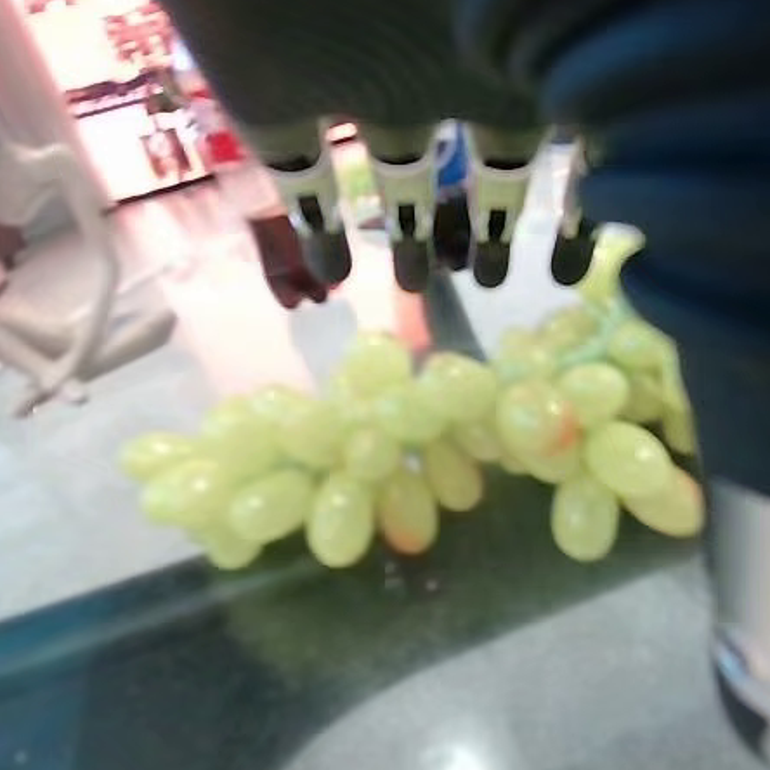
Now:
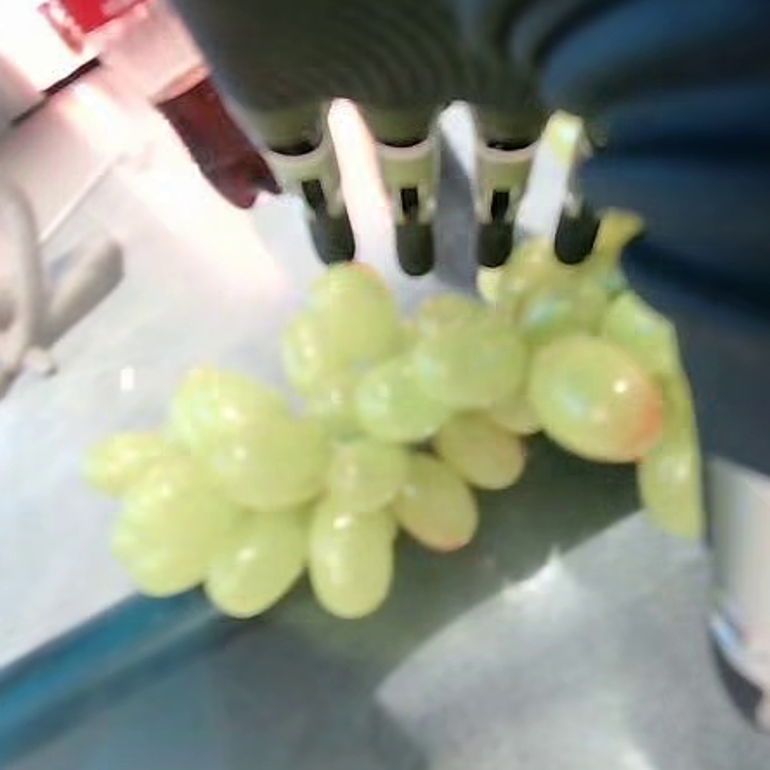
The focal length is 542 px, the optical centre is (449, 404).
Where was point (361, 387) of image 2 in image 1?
[372, 410]
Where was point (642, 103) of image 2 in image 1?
on the gripper
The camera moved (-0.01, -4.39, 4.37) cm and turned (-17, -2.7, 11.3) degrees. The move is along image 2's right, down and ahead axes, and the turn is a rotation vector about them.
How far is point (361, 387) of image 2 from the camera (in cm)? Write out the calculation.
Match in image 1: (372, 410)
Lens distortion: small
Without the rotation = (372, 410) rotated by (17, 2.7, -11.3) degrees = (382, 260)
Shift in y = 260 - 387 = -127 px
Pixels from centre = 260 - 404 = -144 px
Depth = (focal length × move down - pixels from centre × move ahead) / shift = (542 × (-4.39) - (-144) × 4.37) / (-127) = (-2379.38 - (-629.28)) / (-127) = -1750.1 / (-127) = 13.8 cm
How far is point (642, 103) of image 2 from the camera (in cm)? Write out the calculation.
Match in image 1: it moves with the camera, so can't triangulate
Estimated depth ≈ 5.0 cm
